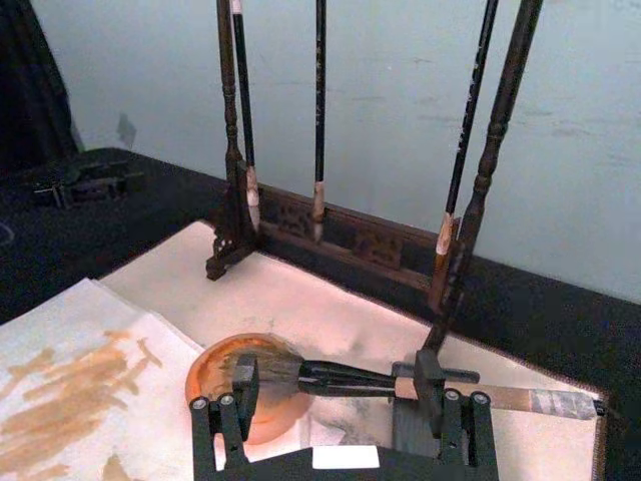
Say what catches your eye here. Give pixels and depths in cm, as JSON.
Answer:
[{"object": "brush", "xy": [341, 376], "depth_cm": 26.5}]

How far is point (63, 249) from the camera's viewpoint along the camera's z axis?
1.700 ft

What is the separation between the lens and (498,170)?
1.465 ft

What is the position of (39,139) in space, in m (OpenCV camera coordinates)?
(-0.629, -0.228, 0.881)

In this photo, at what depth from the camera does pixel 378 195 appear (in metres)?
0.552

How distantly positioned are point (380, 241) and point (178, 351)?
0.699 ft

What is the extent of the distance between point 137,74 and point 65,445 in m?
0.640

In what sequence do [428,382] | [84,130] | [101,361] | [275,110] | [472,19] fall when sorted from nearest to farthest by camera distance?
1. [428,382]
2. [101,361]
3. [472,19]
4. [275,110]
5. [84,130]

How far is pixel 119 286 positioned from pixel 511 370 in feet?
1.374

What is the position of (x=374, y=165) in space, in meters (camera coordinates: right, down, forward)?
(0.075, -0.101, 0.532)

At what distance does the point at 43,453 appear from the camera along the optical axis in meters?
0.288

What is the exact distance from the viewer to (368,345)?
1.239 ft

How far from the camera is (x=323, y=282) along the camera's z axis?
0.458 m

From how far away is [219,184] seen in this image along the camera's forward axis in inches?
27.21

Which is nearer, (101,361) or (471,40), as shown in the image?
(101,361)

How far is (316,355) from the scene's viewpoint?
0.368m

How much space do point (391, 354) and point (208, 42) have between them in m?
0.518

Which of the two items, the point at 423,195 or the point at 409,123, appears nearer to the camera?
the point at 409,123
